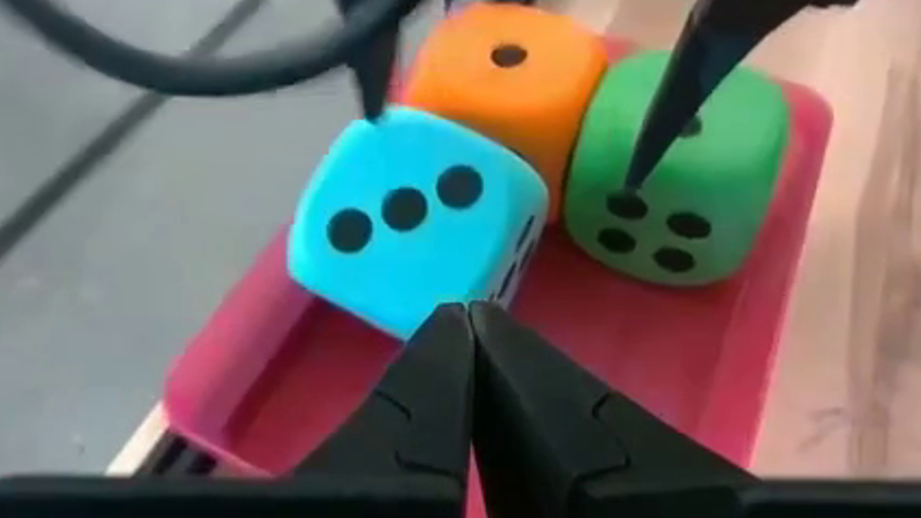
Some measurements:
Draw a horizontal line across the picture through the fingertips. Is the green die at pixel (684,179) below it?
no
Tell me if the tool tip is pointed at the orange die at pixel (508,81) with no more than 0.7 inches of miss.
no
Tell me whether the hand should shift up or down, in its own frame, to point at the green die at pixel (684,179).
down
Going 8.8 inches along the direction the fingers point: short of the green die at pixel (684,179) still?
no
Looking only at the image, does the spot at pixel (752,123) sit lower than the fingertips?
no
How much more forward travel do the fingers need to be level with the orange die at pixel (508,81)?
about 8.3 inches
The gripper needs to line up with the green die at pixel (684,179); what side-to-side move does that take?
right 3.9 inches
